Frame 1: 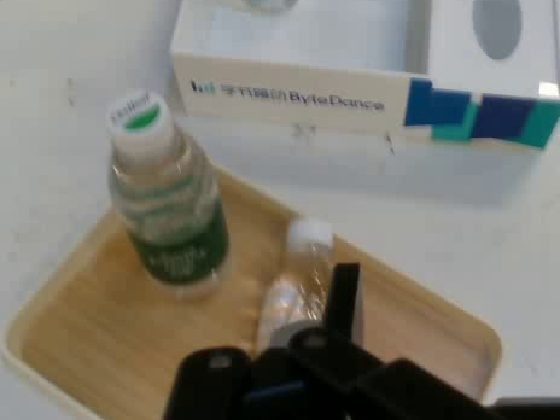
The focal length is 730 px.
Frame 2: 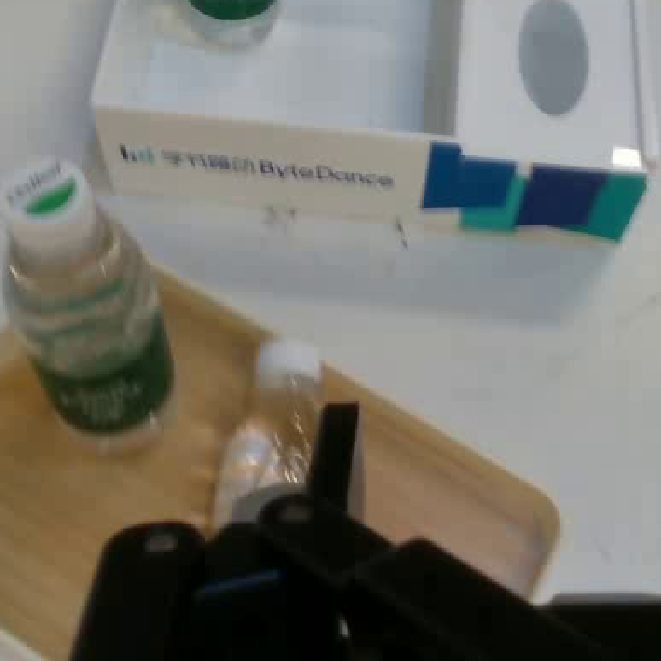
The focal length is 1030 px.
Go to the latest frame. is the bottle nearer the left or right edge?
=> left
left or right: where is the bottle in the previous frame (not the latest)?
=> left
